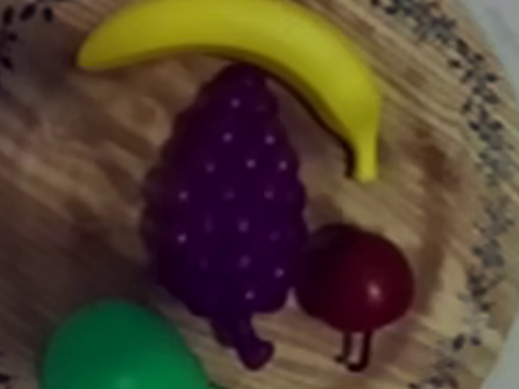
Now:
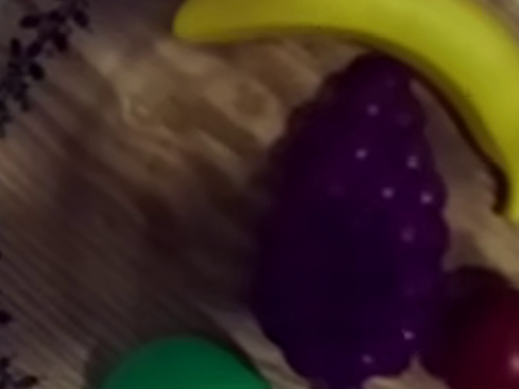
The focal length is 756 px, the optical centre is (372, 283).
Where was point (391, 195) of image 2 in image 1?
[254, 165]
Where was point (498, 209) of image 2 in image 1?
[349, 173]
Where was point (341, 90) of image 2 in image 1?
[212, 95]
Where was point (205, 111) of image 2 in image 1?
[108, 125]
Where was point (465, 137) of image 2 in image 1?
[316, 120]
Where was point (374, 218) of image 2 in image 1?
[242, 186]
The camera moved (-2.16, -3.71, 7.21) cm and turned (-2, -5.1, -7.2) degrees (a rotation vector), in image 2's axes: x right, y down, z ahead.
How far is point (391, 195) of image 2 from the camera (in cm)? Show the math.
In image 1: (254, 165)
Lens distortion: small
Without the rotation = (254, 165) rotated by (2, 5.1, 7.2) degrees = (339, 129)
Disparity in y = 129 − 195 = -66 px
Pixels from centre = 129 − 283 = -154 px
Depth = (focal length × move down − pixels from centre × move ahead) ÷ disparity = (756 × (-3.71) − (-154) × 7.21) ÷ (-66) = (-2804.76 − (-1110.34)) ÷ (-66) = -1694.42 ÷ (-66) = 25.7 cm
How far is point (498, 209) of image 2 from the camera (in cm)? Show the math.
In image 1: (349, 173)
Lens distortion: small
Without the rotation = (349, 173) rotated by (2, 5.1, 7.2) degrees = (432, 148)
Disparity in x = 432 − 498 = -66 px
Pixels from centre = 432 − 372 = 60 px
Depth = (focal length × move right − pixels from centre × move ahead) ÷ disparity = (756 × (-2.16) − 60 × 7.21) ÷ (-66) = (-1632.96 − 432.6) ÷ (-66) = -2065.56 ÷ (-66) = 31.3 cm
